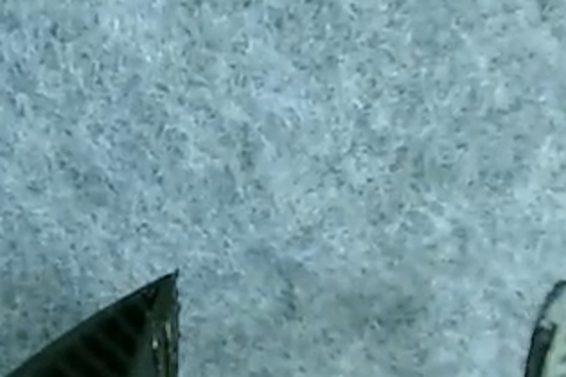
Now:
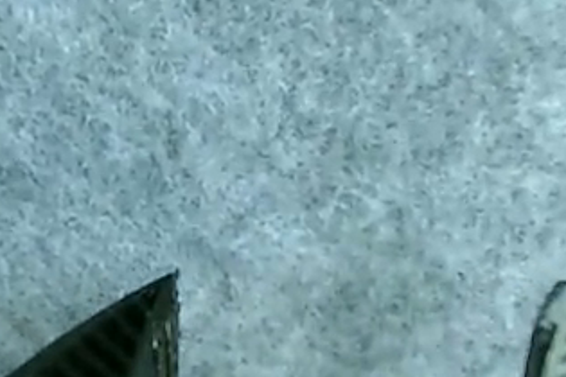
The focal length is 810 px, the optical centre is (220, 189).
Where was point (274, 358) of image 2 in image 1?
[331, 368]
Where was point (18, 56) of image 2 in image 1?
[102, 64]
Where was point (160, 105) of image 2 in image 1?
[237, 117]
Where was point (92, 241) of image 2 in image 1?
[162, 247]
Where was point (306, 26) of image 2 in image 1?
[384, 46]
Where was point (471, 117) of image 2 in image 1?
[539, 142]
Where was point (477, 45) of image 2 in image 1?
[549, 72]
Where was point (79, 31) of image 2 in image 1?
[163, 42]
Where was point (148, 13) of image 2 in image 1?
[231, 28]
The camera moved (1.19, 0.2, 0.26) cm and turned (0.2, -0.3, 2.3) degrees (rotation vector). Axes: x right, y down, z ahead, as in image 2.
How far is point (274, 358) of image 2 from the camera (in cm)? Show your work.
In image 1: (331, 368)
Lens distortion: small
With the camera's turn undone = (331, 368) rotated by (-0.2, 0.3, -2.3) degrees = (343, 366)
Disparity in x = 343 - 274 = 69 px
Pixels from centre = 343 - 220 = 123 px
Depth = (focal length * move right - pixels from centre * move ahead) / disparity = (810 * 1.19 - 123 * 0.26) / 69 = (963.9 - 31.98) / 69 = 931.92 / 69 = 13.5 cm
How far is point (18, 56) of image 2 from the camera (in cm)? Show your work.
In image 1: (102, 64)
Lens distortion: small
With the camera's turn undone = (102, 64) rotated by (-0.2, 0.3, -2.3) degrees = (102, 72)
Disparity in x = 102 - 18 = 84 px
Pixels from centre = 102 - 220 = -118 px
Depth = (focal length * move right - pixels from centre * move ahead) / disparity = (810 * 1.19 - (-118) * 0.26) / 84 = (963.9 - (-30.68)) / 84 = 994.58 / 84 = 11.8 cm
